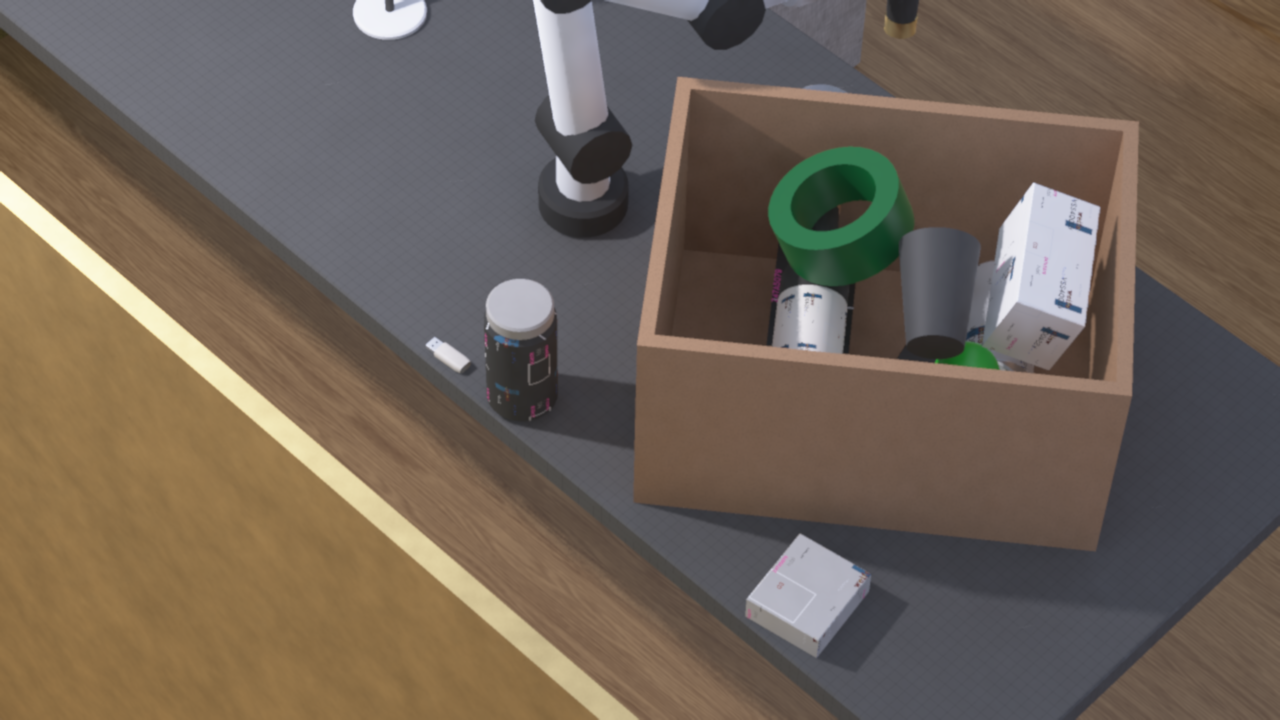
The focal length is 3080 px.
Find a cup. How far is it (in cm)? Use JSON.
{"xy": [937, 289], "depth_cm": 255.2}
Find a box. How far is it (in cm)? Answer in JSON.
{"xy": [808, 595], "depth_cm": 257.6}
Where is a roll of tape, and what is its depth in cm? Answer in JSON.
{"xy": [828, 191], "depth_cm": 266.4}
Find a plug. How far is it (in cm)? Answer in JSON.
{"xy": [449, 355], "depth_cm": 275.0}
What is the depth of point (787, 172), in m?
2.739
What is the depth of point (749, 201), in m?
2.775
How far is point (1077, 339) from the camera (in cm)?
278.1
